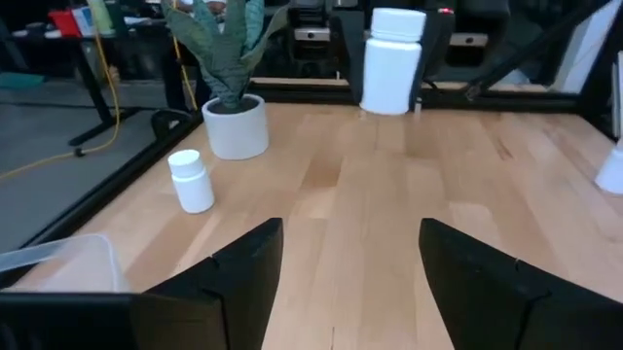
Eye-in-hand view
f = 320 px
What's the z-distance of the spot at (568, 116) from the camera? Answer: 57.6 centimeters
Camera-to-spot at (539, 164) range? Answer: 44.6 centimeters
What is the depth value of the spot at (412, 69)? Answer: 22.2 centimeters
What's the range from the camera to the spot at (438, 171)? Answer: 43.8 centimeters
From where this photo was taken, how far away is the spot at (297, 310)? Answer: 26.7 centimeters
